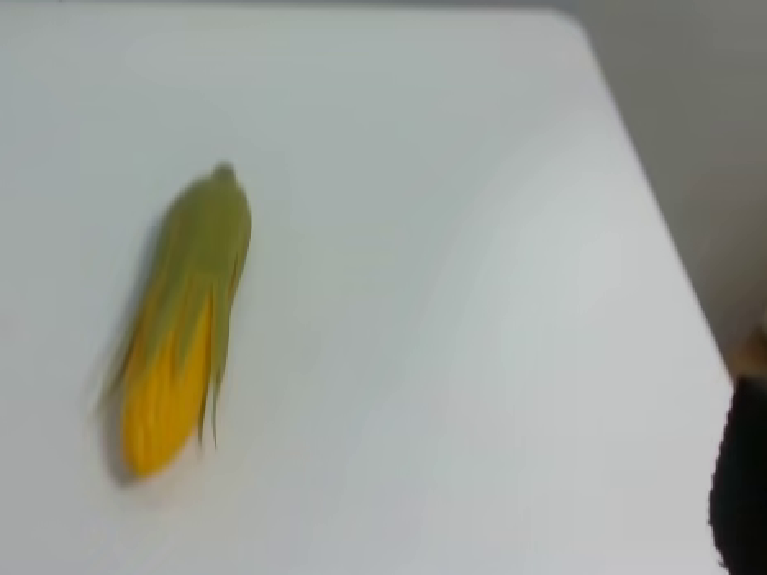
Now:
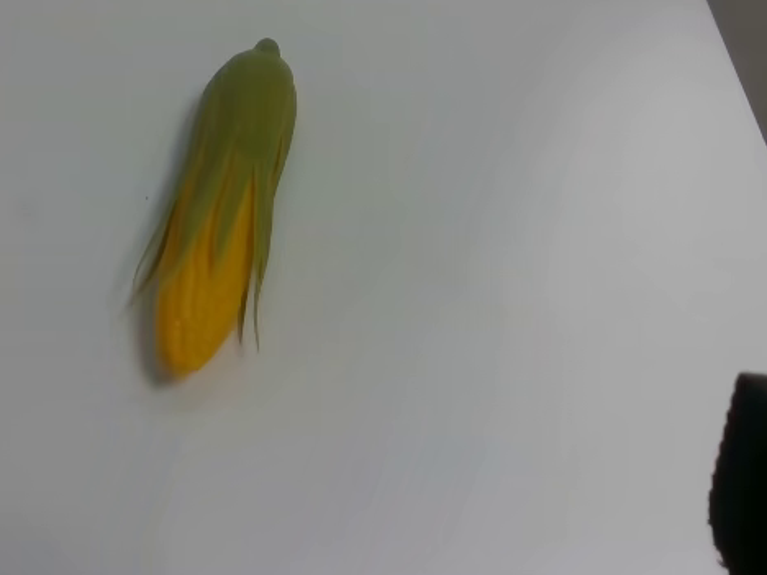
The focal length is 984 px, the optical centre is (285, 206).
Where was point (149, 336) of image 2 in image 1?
[116, 441]
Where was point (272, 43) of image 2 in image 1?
[229, 167]
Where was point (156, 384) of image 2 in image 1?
[121, 483]
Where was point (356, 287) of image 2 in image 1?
[306, 390]
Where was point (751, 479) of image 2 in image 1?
on the gripper
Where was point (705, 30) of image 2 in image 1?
[616, 147]
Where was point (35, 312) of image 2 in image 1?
[10, 421]
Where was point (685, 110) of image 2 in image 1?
[599, 221]
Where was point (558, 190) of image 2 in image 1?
[486, 296]
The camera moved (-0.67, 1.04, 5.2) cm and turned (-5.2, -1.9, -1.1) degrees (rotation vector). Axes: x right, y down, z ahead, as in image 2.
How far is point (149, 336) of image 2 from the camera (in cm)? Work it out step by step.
Match in image 1: (116, 441)
Lens distortion: small
Without the rotation = (116, 441) rotated by (5.2, 1.9, 1.1) degrees = (148, 345)
Shift in y = 345 − 336 = 9 px, too small to triangulate
Depth by eye ≈ 44.0 cm
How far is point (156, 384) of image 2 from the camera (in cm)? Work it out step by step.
Match in image 1: (121, 483)
Lens distortion: small
Without the rotation = (121, 483) rotated by (5.2, 1.9, 1.1) degrees = (153, 385)
Shift in x = 153 − 156 = -3 px, too small to triangulate
Depth by eye ≈ 42.5 cm
